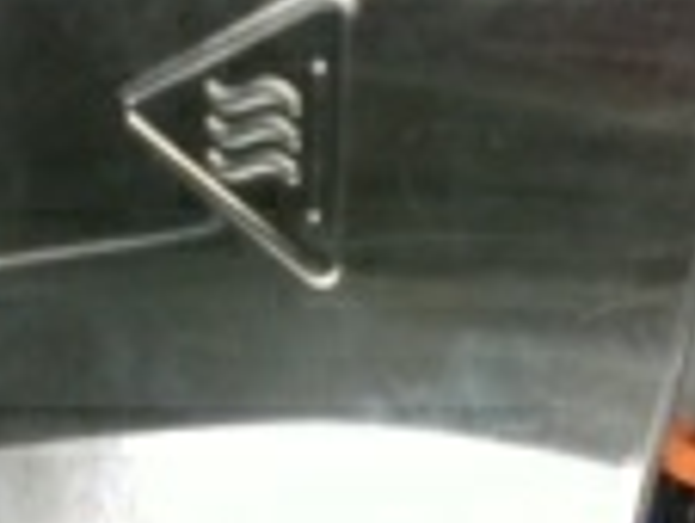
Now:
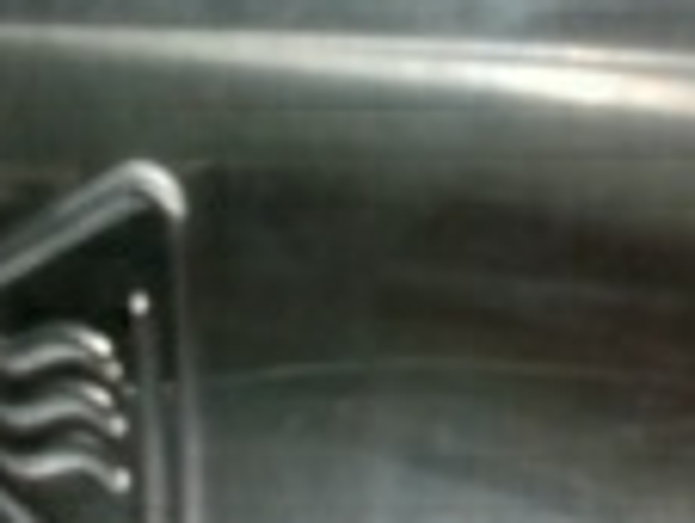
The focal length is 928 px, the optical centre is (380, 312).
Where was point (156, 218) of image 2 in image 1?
[334, 15]
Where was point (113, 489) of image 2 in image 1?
[290, 184]
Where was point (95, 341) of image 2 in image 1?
[287, 91]
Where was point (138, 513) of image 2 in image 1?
[305, 198]
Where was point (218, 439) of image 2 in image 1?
[356, 148]
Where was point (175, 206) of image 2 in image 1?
[342, 6]
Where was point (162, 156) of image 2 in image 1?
out of view
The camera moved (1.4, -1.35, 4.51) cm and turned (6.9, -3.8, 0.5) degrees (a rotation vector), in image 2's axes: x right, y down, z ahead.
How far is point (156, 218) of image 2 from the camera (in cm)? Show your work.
In image 1: (334, 15)
Lens distortion: small
Corrected for the turn = (334, 15) rotated by (-6.9, 3.8, -0.5) degrees = (394, 135)
Shift in x = 394 − 156 = 238 px
Pixels from centre = 394 − 380 = 14 px
Depth = (focal length × move right − pixels from centre × move ahead) ÷ shift = (928 × 1.4 − 14 × 4.51) ÷ 238 = (1299.2 − 63.14) ÷ 238 = 1236.06 ÷ 238 = 5.2 cm
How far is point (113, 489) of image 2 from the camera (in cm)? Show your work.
In image 1: (290, 184)
Lens distortion: small
Corrected for the turn = (290, 184) rotated by (-6.9, 3.8, -0.5) degrees = (352, 297)
Shift in x = 352 − 113 = 239 px
Pixels from centre = 352 − 380 = -28 px
Depth = (focal length × move right − pixels from centre × move ahead) ÷ shift = (928 × 1.4 − (-28) × 4.51) ÷ 239 = (1299.2 − (-126.28)) ÷ 239 = 1425.48 ÷ 239 = 6.0 cm
